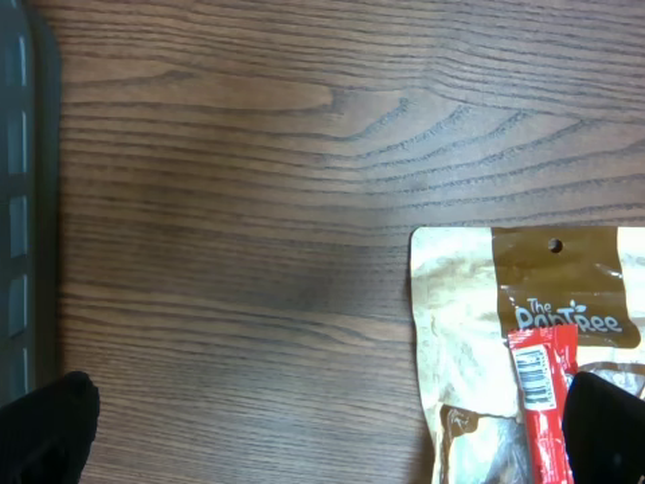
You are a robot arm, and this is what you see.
- What's the camera's distance to the spot at (583, 195)? Roughly is fine.
- Approx. 0.24 meters.
- Can you tell how far the spot at (163, 202) is from the camera? Roughly is fine.
- Approx. 0.24 meters.
- Let me check the distance from the spot at (581, 157) to the spot at (159, 356). Roughly is fine.
- Approx. 0.26 meters.
- how far away is the spot at (159, 356) from the camera in this shot
Roughly is fine.
- Approx. 0.26 meters.
- Is it more than 0.4 meters from the camera to the spot at (581, 157)?
- No.
- the camera and the spot at (352, 105) less than 0.5 meters apart?
- Yes.
- camera to the spot at (499, 406) distance pls
Roughly is fine.
- Approx. 0.23 meters.
